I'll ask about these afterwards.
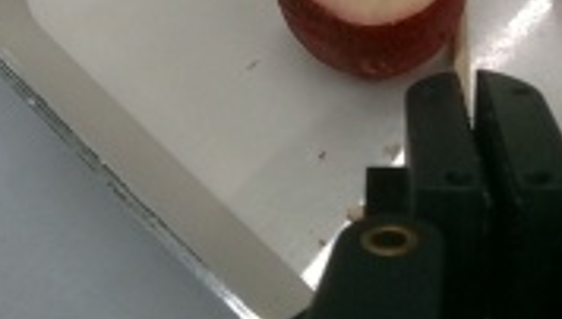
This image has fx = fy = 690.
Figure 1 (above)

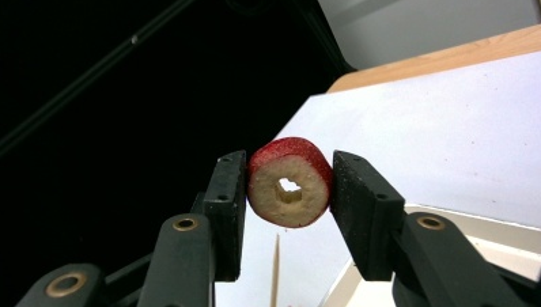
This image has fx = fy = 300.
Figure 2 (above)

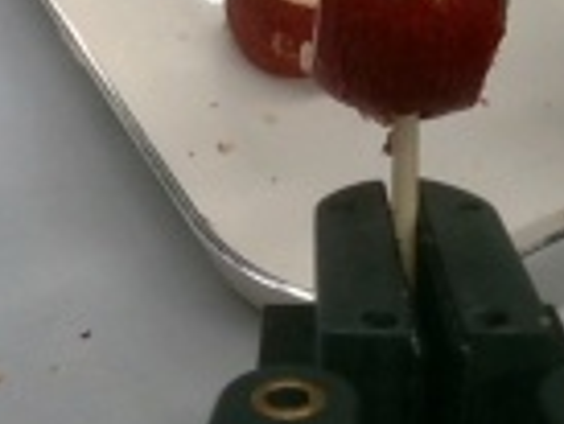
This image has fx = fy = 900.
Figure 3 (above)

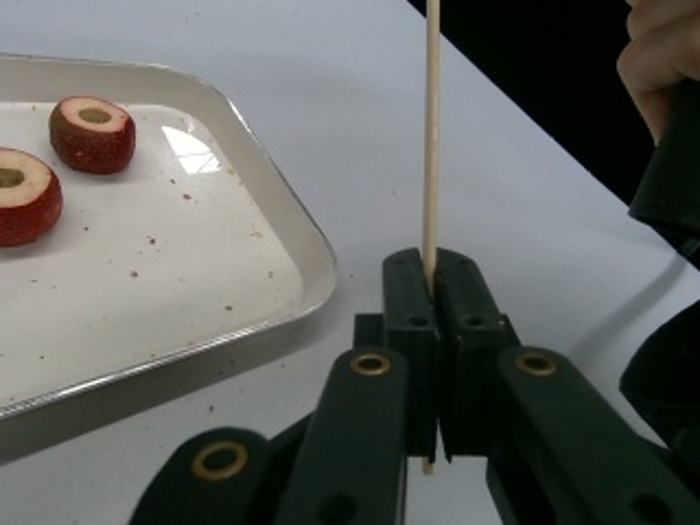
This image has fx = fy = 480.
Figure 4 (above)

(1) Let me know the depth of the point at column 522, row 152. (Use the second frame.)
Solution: 24.4 cm.
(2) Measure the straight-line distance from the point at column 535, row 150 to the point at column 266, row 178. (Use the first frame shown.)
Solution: 5.2 cm.
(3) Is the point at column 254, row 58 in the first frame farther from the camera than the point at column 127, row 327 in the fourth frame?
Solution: No.
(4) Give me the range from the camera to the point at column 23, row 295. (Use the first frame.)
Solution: 12.2 cm.
